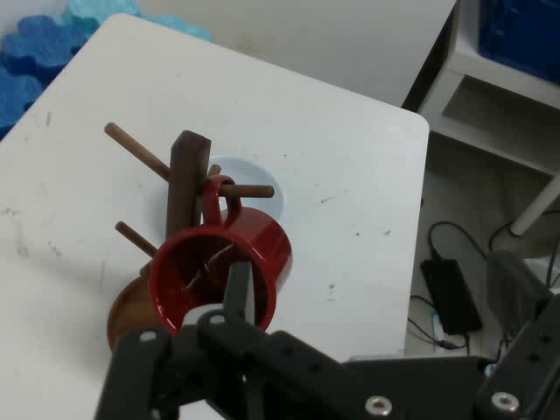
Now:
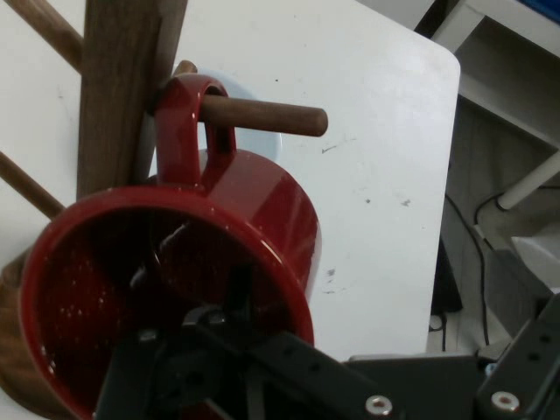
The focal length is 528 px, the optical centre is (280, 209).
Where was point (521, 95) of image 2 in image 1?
[515, 135]
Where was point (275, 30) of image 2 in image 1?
[281, 119]
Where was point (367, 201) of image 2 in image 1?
[357, 234]
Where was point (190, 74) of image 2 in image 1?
[215, 176]
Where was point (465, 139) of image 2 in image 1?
[475, 177]
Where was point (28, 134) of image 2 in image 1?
[122, 211]
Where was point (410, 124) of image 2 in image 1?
[389, 175]
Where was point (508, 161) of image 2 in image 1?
[517, 192]
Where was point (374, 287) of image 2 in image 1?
[363, 294]
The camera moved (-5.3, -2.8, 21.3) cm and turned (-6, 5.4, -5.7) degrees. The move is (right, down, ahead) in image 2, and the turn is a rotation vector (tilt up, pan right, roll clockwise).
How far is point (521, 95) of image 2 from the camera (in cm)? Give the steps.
Match in image 1: (515, 135)
Lens distortion: small
Without the rotation = (515, 135) rotated by (6, -5.4, 5.7) degrees = (470, 103)
Shift in x = 470 - 521 = -51 px
Pixels from centre = 470 - 280 = 190 px
Depth = (focal length * move right - pixels from centre * move ahead) / shift = (528 * (-5.3) - 190 * 21.3) / (-51) = (-2798.4 - 4047) / (-51) = -6845.4 / (-51) = 134.2 cm
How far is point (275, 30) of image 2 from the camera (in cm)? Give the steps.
Match in image 1: (281, 119)
Lens distortion: small
Without the rotation = (281, 119) rotated by (6, -5.4, 5.7) degrees = (243, 59)
Shift in x = 243 - 275 = -32 px
Pixels from centre = 243 - 280 = -37 px
Depth = (focal length * move right - pixels from centre * move ahead) / shift = (528 * (-5.3) - (-37) * 21.3) / (-32) = (-2798.4 - (-788.1)) / (-32) = -2010.3 / (-32) = 62.8 cm
